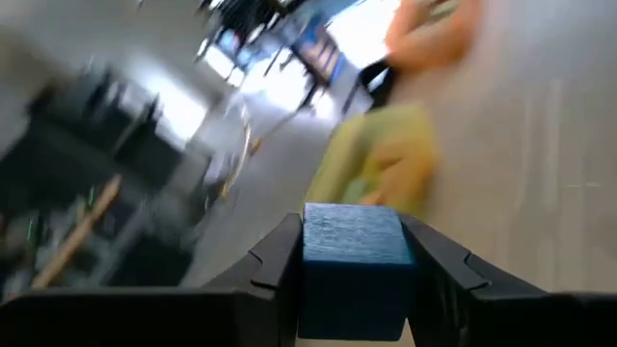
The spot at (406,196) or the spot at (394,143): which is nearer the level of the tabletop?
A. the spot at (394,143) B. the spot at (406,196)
A
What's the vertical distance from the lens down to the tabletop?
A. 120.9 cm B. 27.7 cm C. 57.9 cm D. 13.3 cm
B
